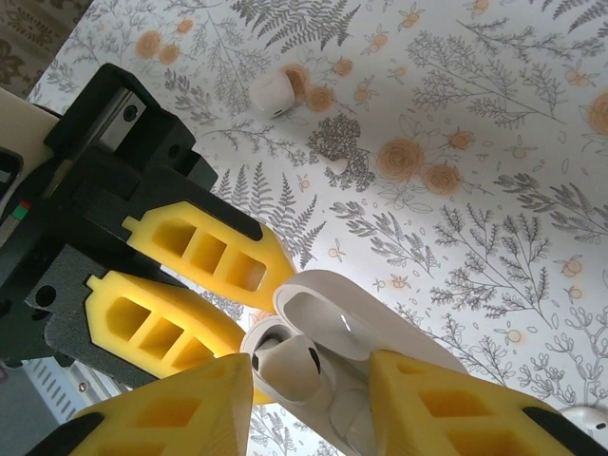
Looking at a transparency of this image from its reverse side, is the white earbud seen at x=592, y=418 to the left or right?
left
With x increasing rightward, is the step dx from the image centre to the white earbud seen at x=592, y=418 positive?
yes
